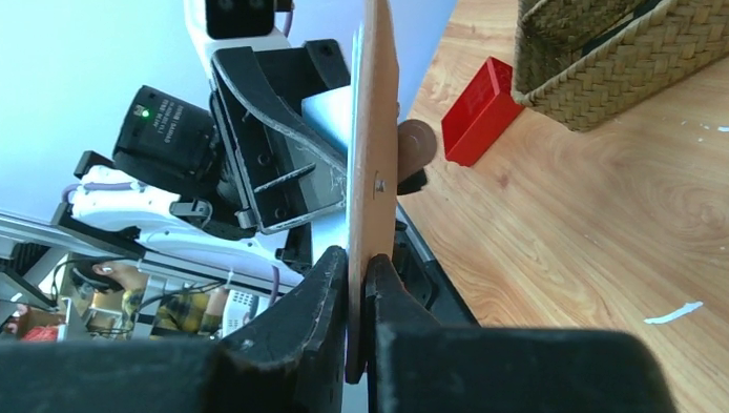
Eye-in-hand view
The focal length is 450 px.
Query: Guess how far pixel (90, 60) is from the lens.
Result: 68.9 cm
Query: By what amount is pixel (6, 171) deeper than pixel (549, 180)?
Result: 36.8 cm
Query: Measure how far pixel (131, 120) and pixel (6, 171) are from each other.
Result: 61.1 cm
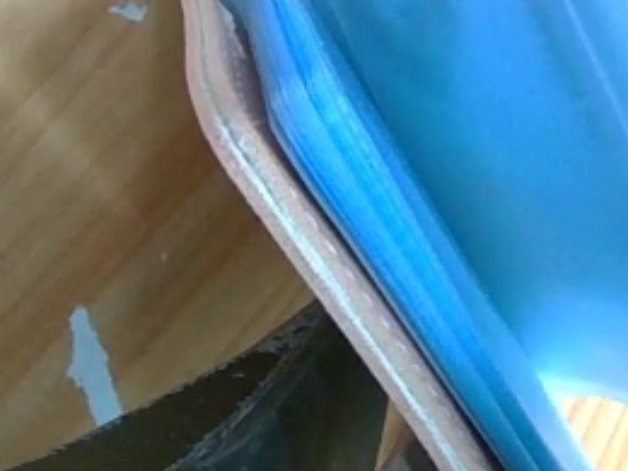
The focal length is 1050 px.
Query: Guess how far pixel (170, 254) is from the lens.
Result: 15.0 cm
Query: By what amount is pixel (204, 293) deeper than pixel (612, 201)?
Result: 2.2 cm
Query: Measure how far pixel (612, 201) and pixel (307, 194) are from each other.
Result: 4.2 cm
